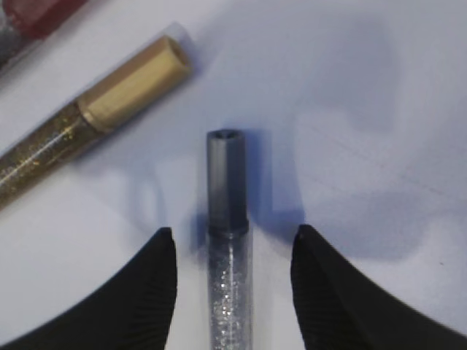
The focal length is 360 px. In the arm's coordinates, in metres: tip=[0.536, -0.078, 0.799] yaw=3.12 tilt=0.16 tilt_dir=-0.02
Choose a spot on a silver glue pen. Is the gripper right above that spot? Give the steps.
Silver glue pen: pixel (227, 219)
Where the gripper would land: (231, 236)
Error right in the image ~ 0.000 m
Error up in the image ~ 0.012 m
Image right, in the arm's axes = (cos(yaw), sin(yaw)) = (cos(3.12), sin(3.12)) = (-1.000, 0.022)
Image up, in the arm's axes = (-sin(yaw), cos(yaw)) = (-0.022, -1.000)
Move = error right * image right + error up * image up = 0.000 * (-1.000, 0.022) + 0.012 * (-0.022, -1.000) = (0.000, -0.012) m
Target = tip + move = (0.536, -0.078) + (0.000, -0.012) = (0.536, -0.090) m
Length of the move = sqrt(0.000**2 + (-0.012)**2) = 0.012 m
Lined up (within 0.02 m)? 0.012 < 0.02, so yes
